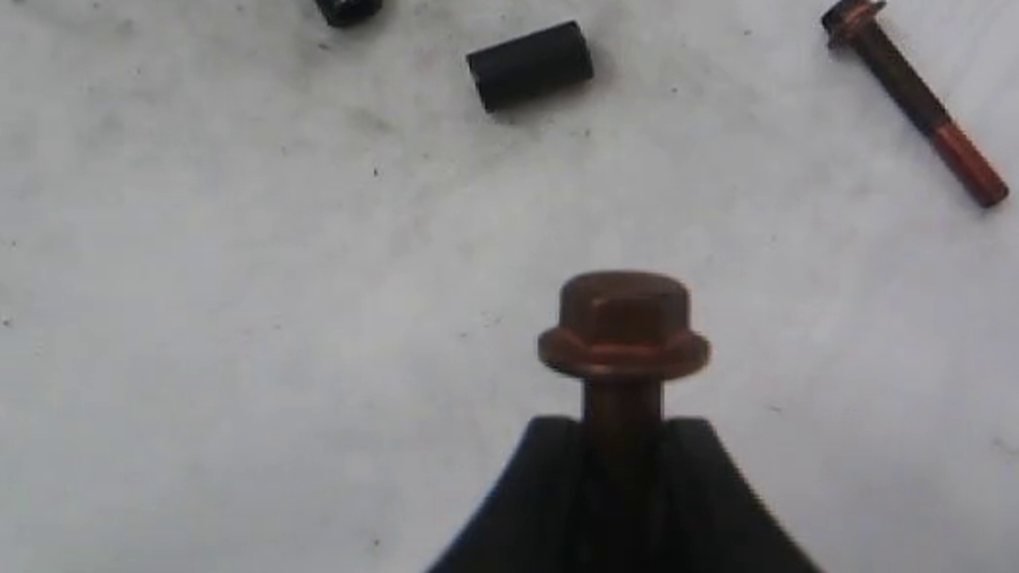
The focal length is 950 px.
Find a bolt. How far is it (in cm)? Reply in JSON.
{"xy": [850, 22], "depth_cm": 27.8}
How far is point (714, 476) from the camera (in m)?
0.10
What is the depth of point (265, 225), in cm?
27.9
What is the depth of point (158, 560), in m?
0.26
